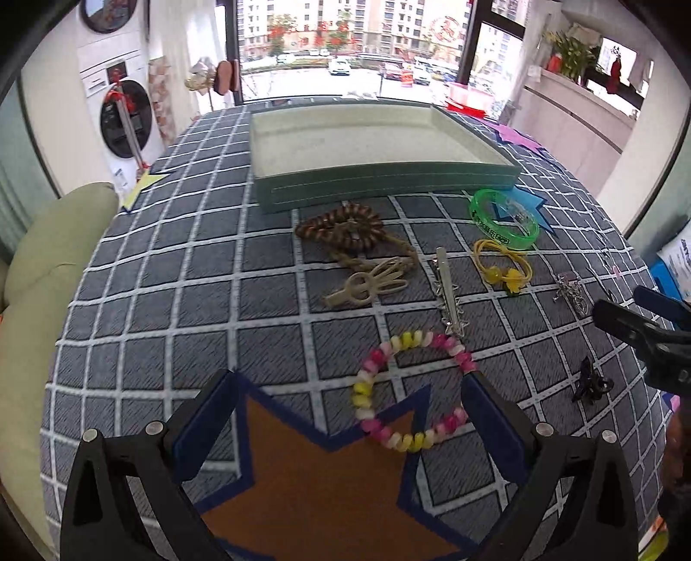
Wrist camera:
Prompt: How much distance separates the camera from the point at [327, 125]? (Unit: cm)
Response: 32.5 centimeters.

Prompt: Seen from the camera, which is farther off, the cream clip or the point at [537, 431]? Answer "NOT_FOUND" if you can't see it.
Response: The cream clip.

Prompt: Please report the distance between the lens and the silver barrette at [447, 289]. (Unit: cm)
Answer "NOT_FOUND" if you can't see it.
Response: 17.0 centimeters.

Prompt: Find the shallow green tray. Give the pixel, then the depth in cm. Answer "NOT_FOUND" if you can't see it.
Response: [389, 190], 22.7 centimeters

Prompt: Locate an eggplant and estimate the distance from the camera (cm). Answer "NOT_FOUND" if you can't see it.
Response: NOT_FOUND

